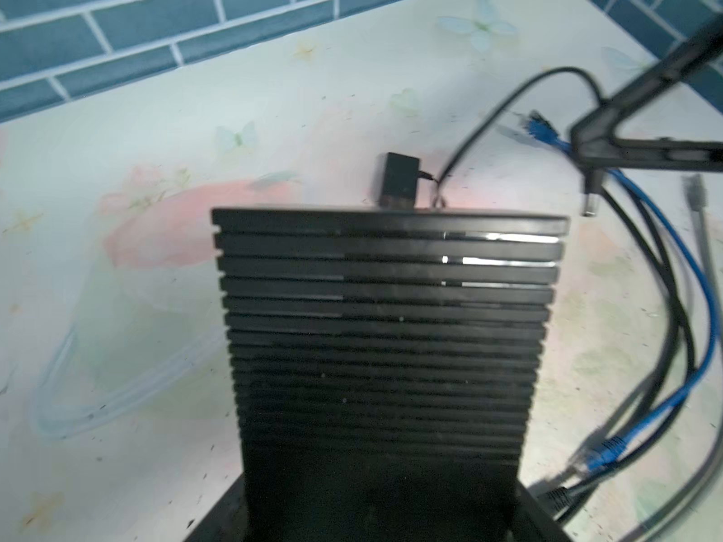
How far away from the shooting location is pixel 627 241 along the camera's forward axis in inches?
12.62

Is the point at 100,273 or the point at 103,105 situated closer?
the point at 100,273

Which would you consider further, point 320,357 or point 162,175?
point 162,175

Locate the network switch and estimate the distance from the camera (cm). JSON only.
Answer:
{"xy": [387, 329], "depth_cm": 5.9}

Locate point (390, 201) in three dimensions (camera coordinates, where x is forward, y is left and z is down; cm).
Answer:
(29.2, -2.7, -5.9)

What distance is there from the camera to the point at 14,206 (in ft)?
0.94

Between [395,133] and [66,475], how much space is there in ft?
1.30

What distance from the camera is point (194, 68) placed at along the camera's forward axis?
0.37 meters

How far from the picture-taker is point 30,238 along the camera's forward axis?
27.5 centimetres

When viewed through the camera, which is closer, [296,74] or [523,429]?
[523,429]

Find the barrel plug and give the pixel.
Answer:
(591, 199)

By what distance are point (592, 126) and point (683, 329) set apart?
0.918 ft

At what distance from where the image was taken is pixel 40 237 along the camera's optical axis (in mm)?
276

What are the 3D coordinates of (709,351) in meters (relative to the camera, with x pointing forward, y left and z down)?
(0.253, -0.309, 0.067)

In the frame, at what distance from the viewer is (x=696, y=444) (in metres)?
0.24

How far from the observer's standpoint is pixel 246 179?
31.6 cm

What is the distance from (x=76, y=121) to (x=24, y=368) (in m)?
0.23

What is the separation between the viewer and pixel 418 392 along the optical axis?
0.202 ft

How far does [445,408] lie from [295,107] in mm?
370
